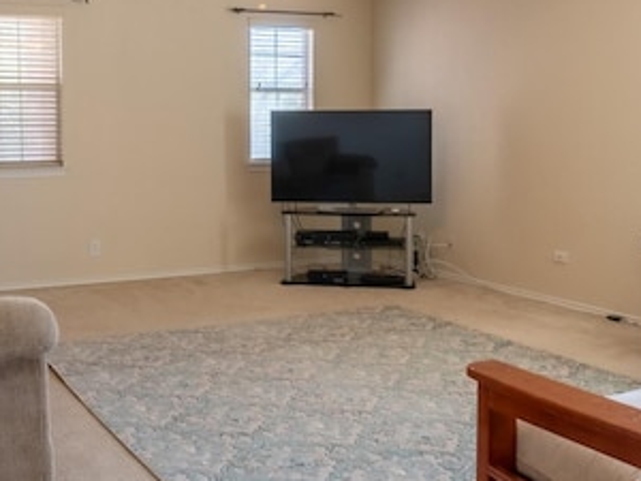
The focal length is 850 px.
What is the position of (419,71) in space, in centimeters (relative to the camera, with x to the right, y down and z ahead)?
(81, -138, 692)

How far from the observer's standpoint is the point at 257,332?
4.96m

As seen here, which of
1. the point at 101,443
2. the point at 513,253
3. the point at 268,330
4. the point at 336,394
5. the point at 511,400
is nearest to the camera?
the point at 511,400

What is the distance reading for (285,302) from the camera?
585 cm

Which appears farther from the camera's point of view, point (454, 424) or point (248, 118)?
point (248, 118)

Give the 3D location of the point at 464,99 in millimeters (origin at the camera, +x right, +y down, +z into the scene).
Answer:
(1094, -1077, 6467)

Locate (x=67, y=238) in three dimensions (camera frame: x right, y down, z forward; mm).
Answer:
(-1907, -20, 6371)

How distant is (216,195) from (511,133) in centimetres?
239

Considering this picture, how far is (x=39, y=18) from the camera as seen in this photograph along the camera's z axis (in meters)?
6.10

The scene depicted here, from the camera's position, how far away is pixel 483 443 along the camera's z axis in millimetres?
2173

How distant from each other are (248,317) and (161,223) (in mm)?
1681

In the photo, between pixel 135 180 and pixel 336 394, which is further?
pixel 135 180

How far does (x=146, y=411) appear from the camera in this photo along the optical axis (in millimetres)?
3607

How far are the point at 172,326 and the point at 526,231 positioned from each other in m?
2.56

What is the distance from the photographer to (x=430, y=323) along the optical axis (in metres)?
5.20

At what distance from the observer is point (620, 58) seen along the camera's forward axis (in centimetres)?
523

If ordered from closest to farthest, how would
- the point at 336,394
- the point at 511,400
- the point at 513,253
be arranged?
the point at 511,400 → the point at 336,394 → the point at 513,253

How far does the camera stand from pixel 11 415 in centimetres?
261

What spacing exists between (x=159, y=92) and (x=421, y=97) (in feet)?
6.96

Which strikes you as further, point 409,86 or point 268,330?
point 409,86

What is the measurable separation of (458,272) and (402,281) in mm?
502

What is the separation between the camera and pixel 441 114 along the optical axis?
6.73m

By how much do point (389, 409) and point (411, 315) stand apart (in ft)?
5.93
